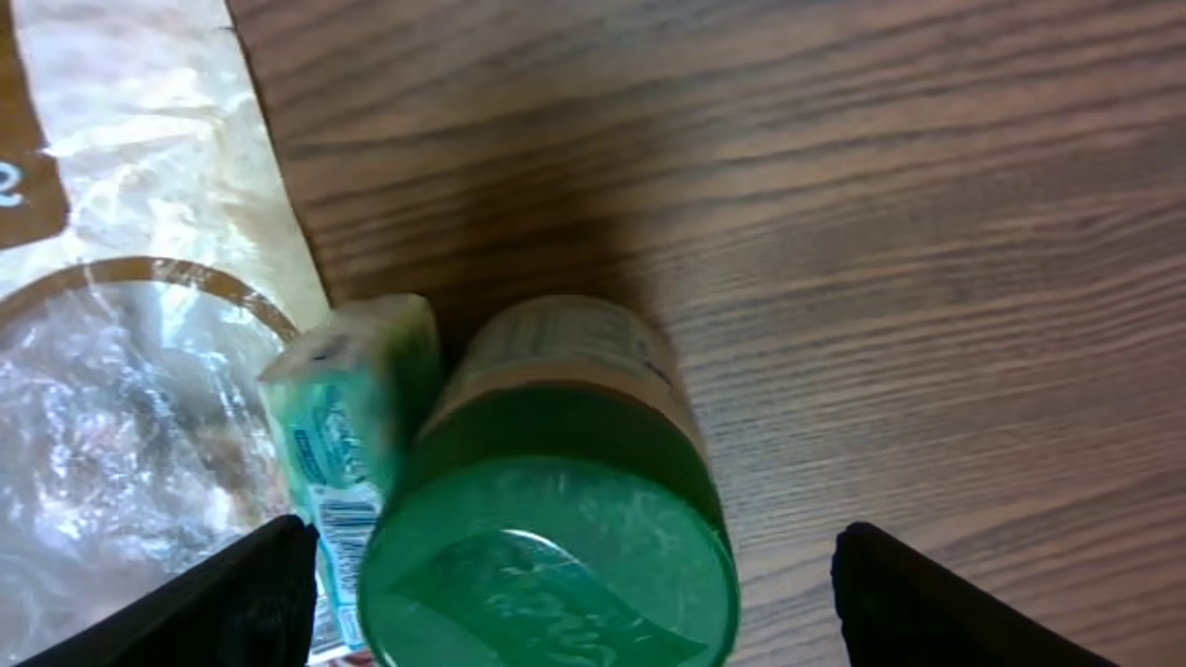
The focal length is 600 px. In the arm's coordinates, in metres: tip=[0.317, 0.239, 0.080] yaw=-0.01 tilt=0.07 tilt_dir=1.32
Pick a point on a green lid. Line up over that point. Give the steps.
Green lid: pixel (547, 564)
Spot straight below the gripper: (586, 551)
Offset right in the picture ~ -0.006 m
Offset up in the picture ~ -0.001 m
Picture right, in the arm's axes = (cos(yaw), sin(yaw)) = (cos(-0.01), sin(-0.01)) = (1.000, -0.010)
Picture up, in the arm's axes = (-sin(yaw), cos(yaw)) = (0.010, 1.000)
Move = offset right * picture right + offset up * picture up = -0.006 * (1.000, -0.010) + (-0.001) * (0.010, 1.000) = (-0.006, -0.001) m
Goal = tip + move = (0.317, 0.239) + (-0.006, -0.001) = (0.311, 0.238) m
Distance to move = sqrt((-0.006)**2 + (-0.001)**2) = 0.006 m
Lined up before the move (within 0.02 m)? 0.006 < 0.02, so yes
